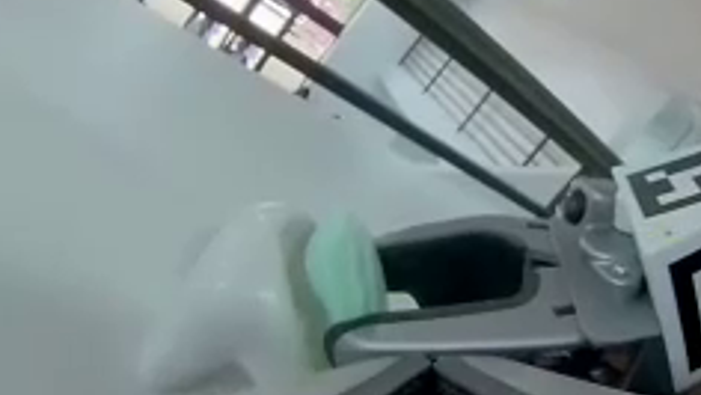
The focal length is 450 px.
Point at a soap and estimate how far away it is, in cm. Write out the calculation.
Location: (346, 286)
Endpoints: (306, 282), (379, 256)
Size in pixels = √((379 − 306)² + (282 − 256)²) = 77 px
Real size ≈ 3.3 cm
Distance from the camera = focal length × real size / size in pixels = 450 × 3.3 / 77 = 19.3 cm
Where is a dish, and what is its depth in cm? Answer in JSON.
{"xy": [221, 292], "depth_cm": 17.0}
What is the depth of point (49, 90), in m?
0.258
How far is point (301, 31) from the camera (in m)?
7.148
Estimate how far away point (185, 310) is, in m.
0.171
